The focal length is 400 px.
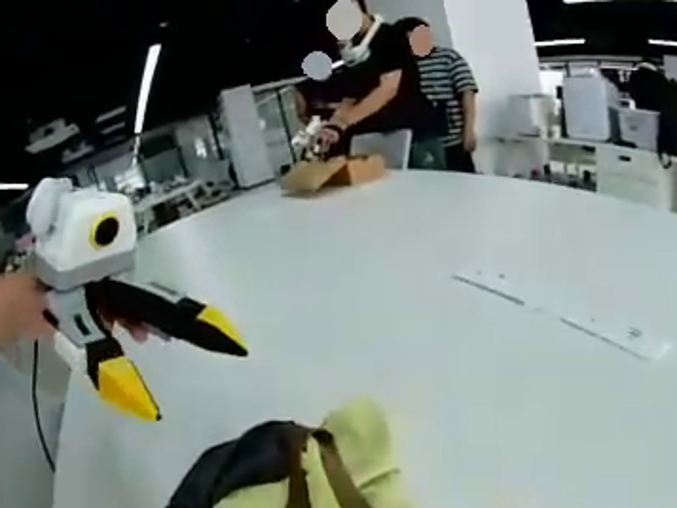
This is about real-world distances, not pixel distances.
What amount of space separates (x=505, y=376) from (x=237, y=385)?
0.277m

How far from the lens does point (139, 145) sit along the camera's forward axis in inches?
209.03

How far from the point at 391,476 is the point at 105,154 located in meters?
6.220

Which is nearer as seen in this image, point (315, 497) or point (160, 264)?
point (315, 497)

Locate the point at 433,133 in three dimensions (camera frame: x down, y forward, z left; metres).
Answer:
(-0.563, 1.730, -0.412)

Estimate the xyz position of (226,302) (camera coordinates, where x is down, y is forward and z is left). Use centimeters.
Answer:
(7.5, 64.6, 18.6)

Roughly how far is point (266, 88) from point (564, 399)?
6.210 m

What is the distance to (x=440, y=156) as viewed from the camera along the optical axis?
1727 mm

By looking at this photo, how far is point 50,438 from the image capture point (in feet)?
1.289

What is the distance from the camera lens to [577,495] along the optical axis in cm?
19.4

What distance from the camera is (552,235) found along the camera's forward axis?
24.69 inches

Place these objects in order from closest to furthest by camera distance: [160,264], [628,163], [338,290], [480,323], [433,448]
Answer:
[433,448], [480,323], [338,290], [160,264], [628,163]

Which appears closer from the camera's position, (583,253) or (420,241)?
(583,253)

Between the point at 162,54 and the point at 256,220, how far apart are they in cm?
434.7

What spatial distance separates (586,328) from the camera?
14.41 inches

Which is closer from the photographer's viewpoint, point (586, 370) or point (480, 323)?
point (586, 370)

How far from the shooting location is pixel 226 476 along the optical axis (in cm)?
24.8

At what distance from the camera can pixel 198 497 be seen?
0.242 m

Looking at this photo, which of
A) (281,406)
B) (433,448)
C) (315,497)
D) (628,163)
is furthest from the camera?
(628,163)

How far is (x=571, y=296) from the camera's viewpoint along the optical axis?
433mm

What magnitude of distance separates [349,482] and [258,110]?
20.173ft

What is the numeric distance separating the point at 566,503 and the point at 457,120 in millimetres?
2183

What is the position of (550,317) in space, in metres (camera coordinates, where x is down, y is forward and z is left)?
(0.060, 0.400, -0.237)
